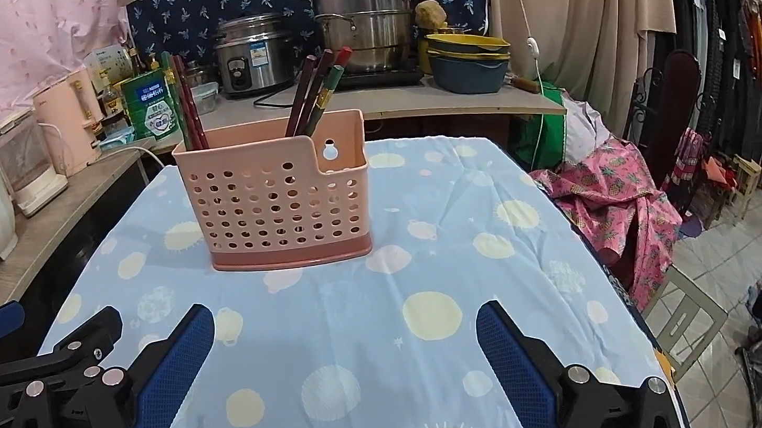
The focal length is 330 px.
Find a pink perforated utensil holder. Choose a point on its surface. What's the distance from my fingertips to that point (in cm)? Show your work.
Where the fingertips would meet: at (348, 306), depth ≈ 12.9 cm
Pink perforated utensil holder: at (275, 201), depth ≈ 30.5 cm
Ahead = object depth - fingertip depth = 30.5 - 12.9 = 17.6 cm
Right of the fingertips ≈ -6.8 cm
Down from the fingertips ≈ -5.1 cm
Total distance = √(ahead² + right² + down²) = √(17.6² + (-6.8)² + (-5.1)²) = 19.5 cm
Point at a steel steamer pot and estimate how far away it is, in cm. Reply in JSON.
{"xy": [362, 2], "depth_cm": 72.0}
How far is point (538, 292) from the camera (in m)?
0.278
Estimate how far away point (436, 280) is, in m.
0.311
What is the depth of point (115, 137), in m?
0.740
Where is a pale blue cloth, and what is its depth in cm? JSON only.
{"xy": [318, 364], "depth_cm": 25.0}
